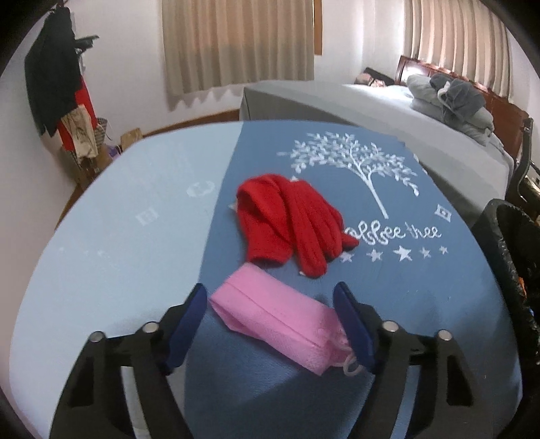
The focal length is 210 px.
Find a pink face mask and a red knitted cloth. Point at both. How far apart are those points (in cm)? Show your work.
Pink face mask: pixel (280, 324), depth ≈ 10.3 cm
Red knitted cloth: pixel (290, 223), depth ≈ 15.7 cm
Offset across the image ≈ 5.7 cm
Depth offset = 15.7 - 10.3 = 5.4 cm
Distance = √(offset across the image² + depth offset²) = √(5.7² + 5.4²) = 7.9 cm
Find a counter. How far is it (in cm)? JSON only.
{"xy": [101, 270], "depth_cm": 14.3}
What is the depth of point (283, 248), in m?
0.152
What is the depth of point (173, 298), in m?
0.131
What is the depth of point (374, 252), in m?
0.156
